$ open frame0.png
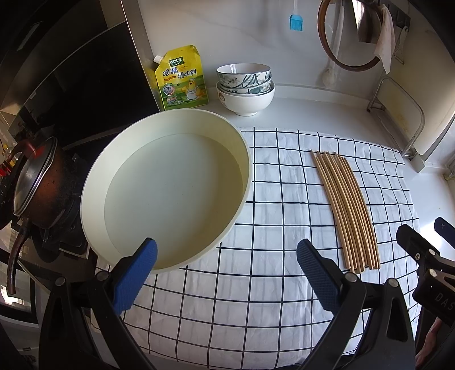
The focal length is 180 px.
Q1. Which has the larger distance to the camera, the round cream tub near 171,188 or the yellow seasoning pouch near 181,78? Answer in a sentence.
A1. That's the yellow seasoning pouch.

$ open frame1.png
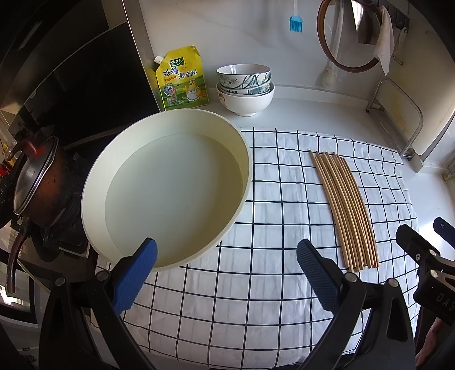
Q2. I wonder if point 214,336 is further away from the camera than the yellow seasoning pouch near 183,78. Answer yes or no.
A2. No

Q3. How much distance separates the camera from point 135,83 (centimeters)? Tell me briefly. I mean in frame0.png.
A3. 31 cm or so.

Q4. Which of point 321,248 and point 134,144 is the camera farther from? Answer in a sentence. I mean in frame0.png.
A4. Point 134,144 is further.

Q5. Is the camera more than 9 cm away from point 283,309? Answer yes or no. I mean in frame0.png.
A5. Yes

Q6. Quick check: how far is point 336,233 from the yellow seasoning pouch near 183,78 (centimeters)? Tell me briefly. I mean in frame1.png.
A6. ~49 cm

